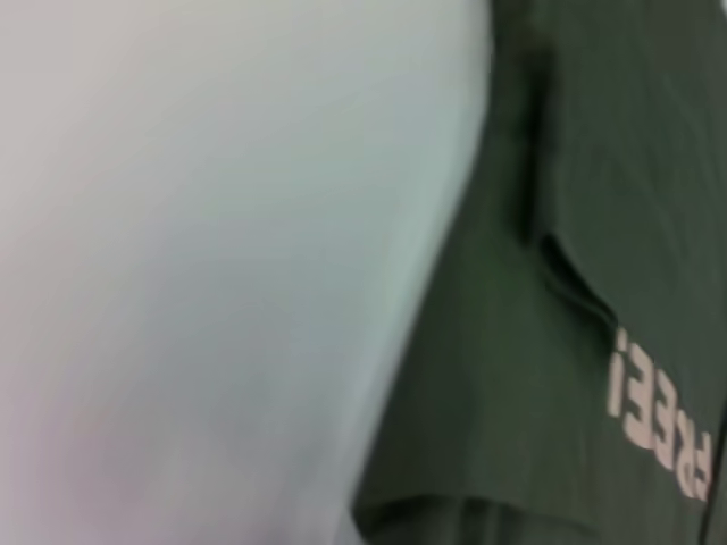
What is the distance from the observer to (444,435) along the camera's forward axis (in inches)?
8.45

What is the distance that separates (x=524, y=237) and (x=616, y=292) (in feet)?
0.418

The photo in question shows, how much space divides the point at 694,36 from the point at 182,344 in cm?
57.5

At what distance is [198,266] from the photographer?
16.3 centimetres

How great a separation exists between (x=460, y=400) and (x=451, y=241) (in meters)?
0.060

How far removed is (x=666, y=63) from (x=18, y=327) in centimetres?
49.9

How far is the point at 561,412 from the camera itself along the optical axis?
29.3 cm

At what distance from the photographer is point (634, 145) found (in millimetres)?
423

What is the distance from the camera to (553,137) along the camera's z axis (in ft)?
0.898

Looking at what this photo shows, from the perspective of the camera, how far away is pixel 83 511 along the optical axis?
0.135 metres

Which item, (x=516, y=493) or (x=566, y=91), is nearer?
(x=516, y=493)

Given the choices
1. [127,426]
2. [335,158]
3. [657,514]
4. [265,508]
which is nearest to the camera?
[127,426]

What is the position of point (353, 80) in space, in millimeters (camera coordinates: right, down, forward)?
(-1, -62, 219)

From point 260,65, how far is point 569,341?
7.54 inches

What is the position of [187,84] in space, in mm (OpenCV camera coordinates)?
(-41, -47, 168)

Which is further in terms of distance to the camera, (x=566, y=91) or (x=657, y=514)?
(x=657, y=514)

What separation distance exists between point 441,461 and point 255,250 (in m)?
0.088

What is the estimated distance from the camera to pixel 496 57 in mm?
296

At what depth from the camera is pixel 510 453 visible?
0.240 m

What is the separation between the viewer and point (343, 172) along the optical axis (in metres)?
0.210

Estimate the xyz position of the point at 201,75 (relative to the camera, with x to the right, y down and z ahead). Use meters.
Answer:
(-0.038, -0.050, 0.172)

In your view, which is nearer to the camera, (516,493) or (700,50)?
(516,493)

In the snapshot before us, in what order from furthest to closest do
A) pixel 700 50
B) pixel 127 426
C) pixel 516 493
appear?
pixel 700 50
pixel 516 493
pixel 127 426
